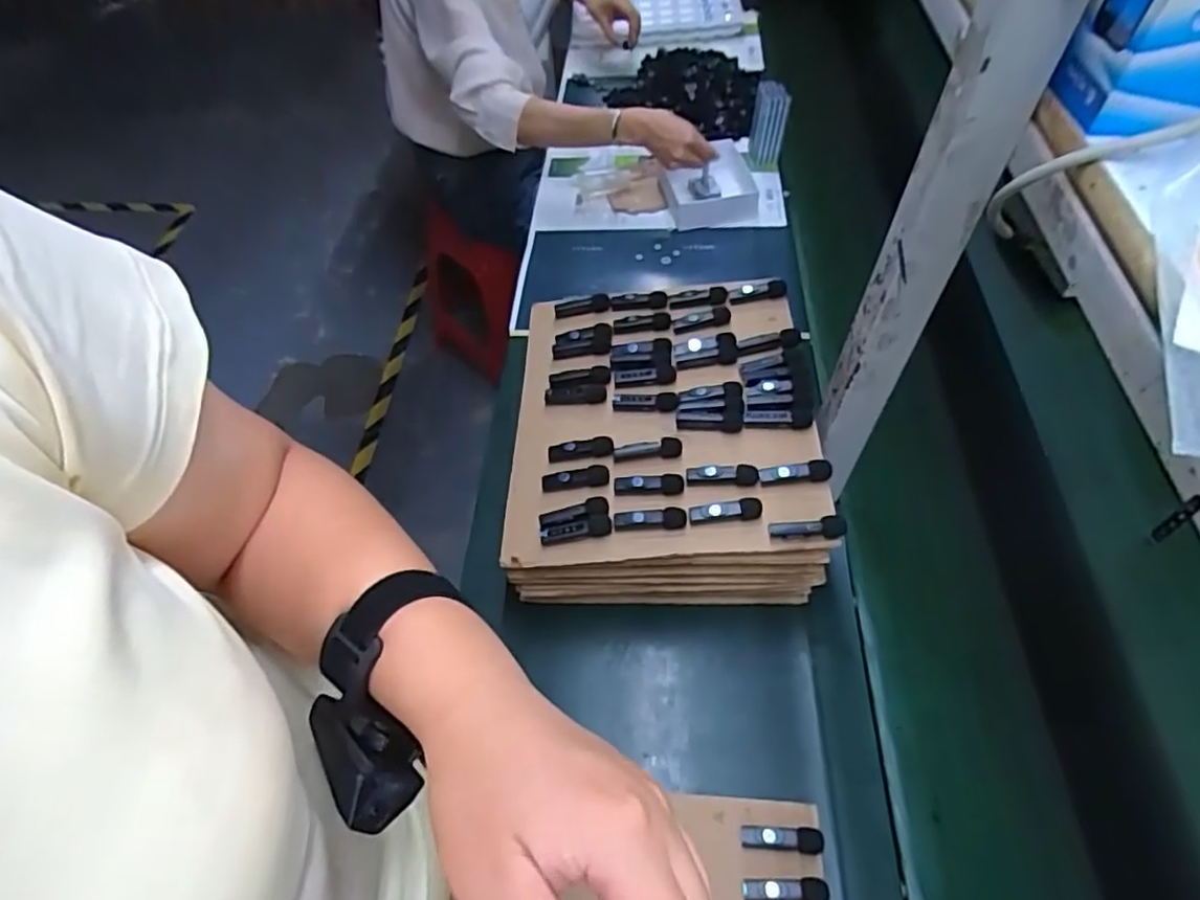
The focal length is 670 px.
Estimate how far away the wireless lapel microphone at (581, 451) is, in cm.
66.5
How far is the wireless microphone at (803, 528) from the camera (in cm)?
58.0
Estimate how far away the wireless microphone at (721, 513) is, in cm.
59.7
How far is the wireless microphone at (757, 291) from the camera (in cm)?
76.1
